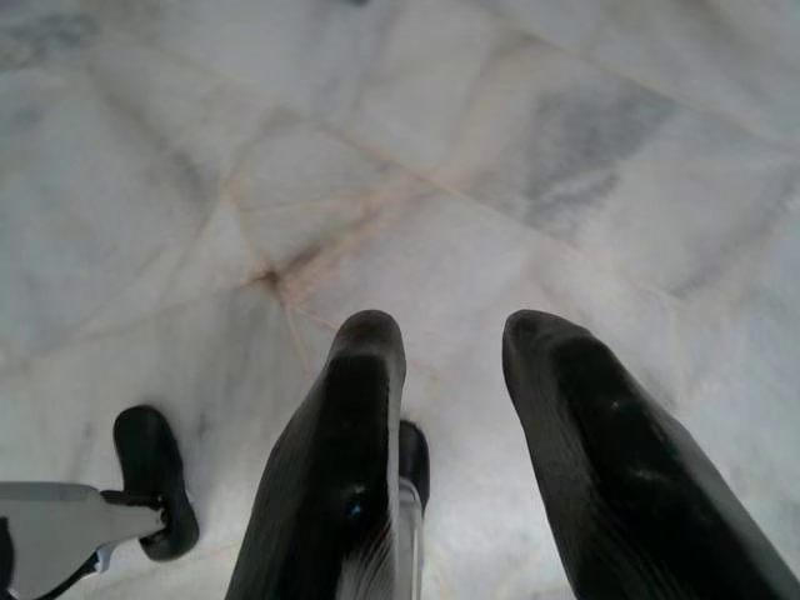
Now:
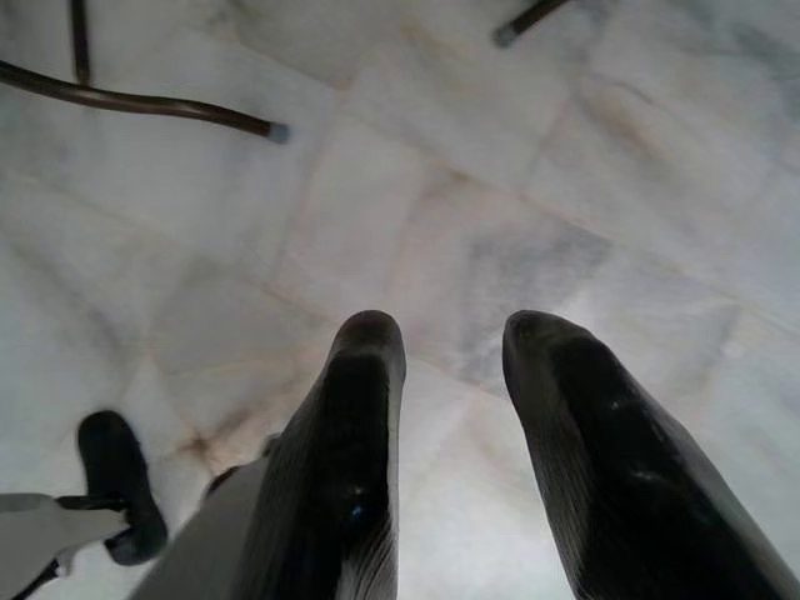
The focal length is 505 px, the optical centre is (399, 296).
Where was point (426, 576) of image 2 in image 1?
[486, 408]
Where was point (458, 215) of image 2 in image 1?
[526, 73]
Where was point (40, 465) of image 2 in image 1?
[123, 291]
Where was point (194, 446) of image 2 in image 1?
[266, 278]
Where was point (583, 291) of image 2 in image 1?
[646, 146]
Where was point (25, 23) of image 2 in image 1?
out of view
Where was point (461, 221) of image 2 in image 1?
[529, 79]
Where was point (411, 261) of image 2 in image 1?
[480, 114]
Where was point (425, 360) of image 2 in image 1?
[489, 205]
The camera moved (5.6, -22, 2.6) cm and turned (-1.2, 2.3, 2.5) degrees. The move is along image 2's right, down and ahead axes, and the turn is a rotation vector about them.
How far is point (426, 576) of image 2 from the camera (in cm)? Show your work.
In image 1: (486, 408)
Lens distortion: small
Corrected for the turn = (486, 408) rotated by (1.2, -2.3, -2.5) degrees = (469, 393)
Parallax in y = 393 - 576 = -183 px
Pixels from centre = 393 - 296 = 97 px
Depth = (focal length * move down - pixels from centre * move ahead) / parallax = (505 * (-22) - 97 * 2.6) / (-183) = (-11110 - 252.2) / (-183) = -11362.2 / (-183) = 62.1 cm
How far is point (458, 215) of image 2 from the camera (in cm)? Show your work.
In image 1: (526, 73)
Lens distortion: small
Corrected for the turn = (526, 73) rotated by (1.2, -2.3, -2.5) degrees = (496, 57)
Parallax in y = 57 - 215 = -158 px
Pixels from centre = 57 - 296 = -239 px
Depth = (focal length * move down - pixels from centre * move ahead) / parallax = (505 * (-22) - (-239) * 2.6) / (-158) = (-11110 - (-621.4)) / (-158) = -10488.6 / (-158) = 66.4 cm
